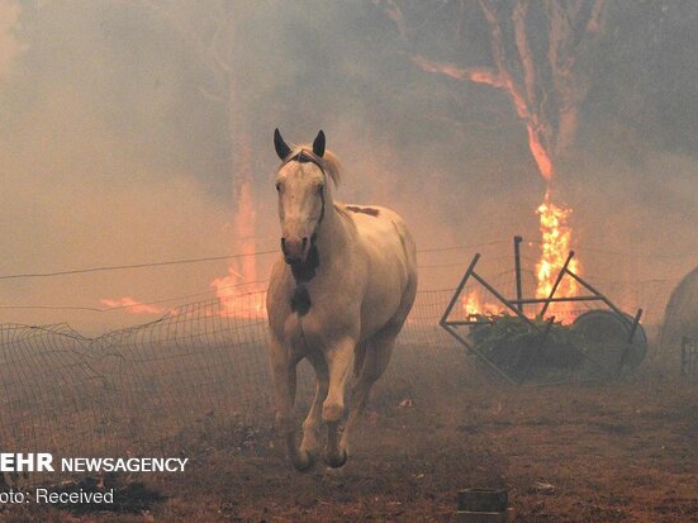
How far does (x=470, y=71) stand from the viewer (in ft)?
141

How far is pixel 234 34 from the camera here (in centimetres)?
4816

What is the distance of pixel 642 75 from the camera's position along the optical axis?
41.9m

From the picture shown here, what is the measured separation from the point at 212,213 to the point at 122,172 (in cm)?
465

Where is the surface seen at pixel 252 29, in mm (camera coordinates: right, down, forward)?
(-4612, -11104, 48787)

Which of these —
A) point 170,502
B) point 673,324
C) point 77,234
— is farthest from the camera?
point 77,234

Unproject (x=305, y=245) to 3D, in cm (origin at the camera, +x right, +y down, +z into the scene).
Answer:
(-39, -15, 916)

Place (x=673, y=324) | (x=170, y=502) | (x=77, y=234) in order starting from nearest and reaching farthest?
(x=170, y=502) < (x=673, y=324) < (x=77, y=234)

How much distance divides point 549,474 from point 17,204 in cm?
4009

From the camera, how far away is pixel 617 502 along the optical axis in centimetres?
932

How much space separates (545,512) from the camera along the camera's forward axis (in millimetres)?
8830

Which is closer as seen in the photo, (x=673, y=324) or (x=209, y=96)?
(x=673, y=324)

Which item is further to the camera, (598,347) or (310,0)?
(310,0)

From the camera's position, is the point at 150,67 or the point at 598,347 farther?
the point at 150,67

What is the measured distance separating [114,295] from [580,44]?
2154cm

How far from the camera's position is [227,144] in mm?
48219

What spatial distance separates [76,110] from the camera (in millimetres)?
48896

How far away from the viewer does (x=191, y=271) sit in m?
44.8

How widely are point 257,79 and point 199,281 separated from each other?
10.7 metres

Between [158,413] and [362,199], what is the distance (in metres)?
34.5

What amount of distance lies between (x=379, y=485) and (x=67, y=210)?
127 feet

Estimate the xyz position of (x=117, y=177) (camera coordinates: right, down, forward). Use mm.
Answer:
(-10826, -3905, 47534)

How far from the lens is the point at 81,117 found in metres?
48.8
